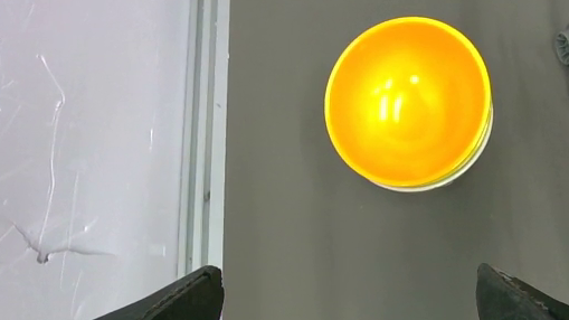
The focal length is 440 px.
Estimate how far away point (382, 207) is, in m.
0.385
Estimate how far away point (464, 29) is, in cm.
39.5
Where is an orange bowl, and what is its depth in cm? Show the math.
Location: (407, 101)
Opposite edges: (396, 20), (419, 186)
Size in the image = sqrt((419 - 396)^2 + (186 - 20)^2) = 168 px
Real size: about 11.1 cm
Distance = focal length * real size / size in the image = 440 * 11.1 / 168 = 29.1 cm
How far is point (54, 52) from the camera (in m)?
0.364
